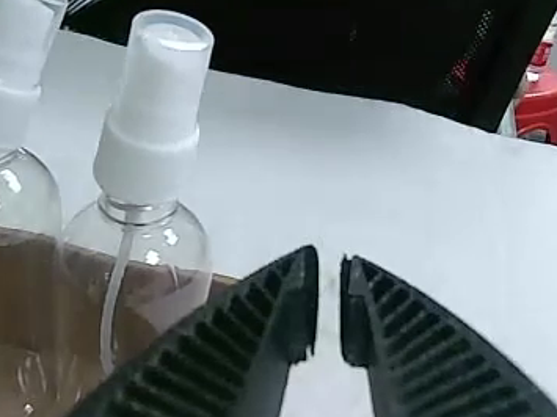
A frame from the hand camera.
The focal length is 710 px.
Input: Which of the two, the spot at pixel 50,336 or the spot at pixel 225,340, is further from the camera?
Output: Farther: the spot at pixel 50,336
Input: Quick one: depth of the spot at pixel 123,94?
Output: Looks like 17.1 cm.
Input: Now determine: the spot at pixel 218,336 or the spot at pixel 490,0, which is farther from the camera?
Output: The spot at pixel 490,0 sits farther back.
Input: Which is farther out, the spot at pixel 380,3 or the spot at pixel 325,123?
Output: The spot at pixel 380,3 is more distant.
